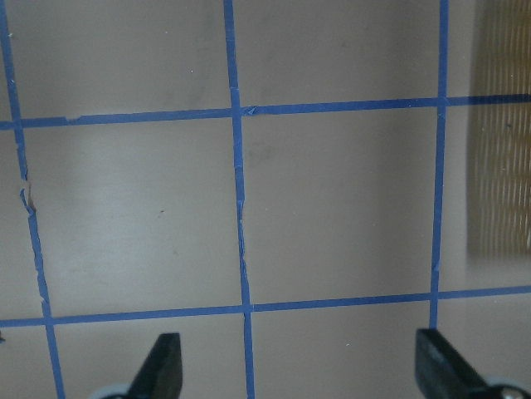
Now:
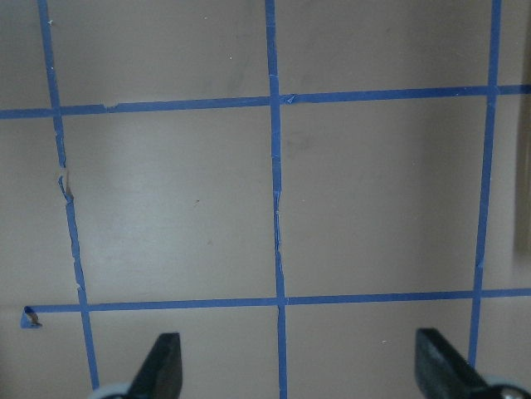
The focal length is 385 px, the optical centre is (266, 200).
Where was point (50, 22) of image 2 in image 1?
[10, 35]
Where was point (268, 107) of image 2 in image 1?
[229, 119]
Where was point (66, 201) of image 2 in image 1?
[29, 214]
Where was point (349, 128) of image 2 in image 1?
[309, 139]
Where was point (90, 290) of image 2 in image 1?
[54, 303]
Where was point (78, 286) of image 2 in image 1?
[42, 299]
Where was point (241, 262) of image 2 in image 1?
[206, 271]
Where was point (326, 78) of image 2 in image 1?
[285, 91]
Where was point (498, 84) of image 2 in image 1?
[447, 96]
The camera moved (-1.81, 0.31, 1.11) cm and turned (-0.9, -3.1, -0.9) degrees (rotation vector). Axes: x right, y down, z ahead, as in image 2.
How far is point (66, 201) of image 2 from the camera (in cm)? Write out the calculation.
Match in image 1: (29, 214)
Lens distortion: small
With the camera's turn undone = (29, 214) rotated by (0.9, 3.1, 0.9) degrees = (57, 204)
Parallax in x = 57 - 66 = -9 px, too small to triangulate
Estimated depth ≈ 45.0 cm
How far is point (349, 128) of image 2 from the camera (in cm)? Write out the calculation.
Match in image 1: (309, 139)
Lens distortion: small
With the camera's turn undone = (309, 139) rotated by (0.9, 3.1, 0.9) degrees = (331, 133)
Parallax in x = 331 - 349 = -18 px
Pixels from centre = 331 - 266 = 65 px
Depth = (focal length * move right - pixels from centre * move ahead) / parallax = (385 * (-1.81) - 65 * 1.11) / (-18) = (-696.85 - 72.15) / (-18) = -769 / (-18) = 42.7 cm
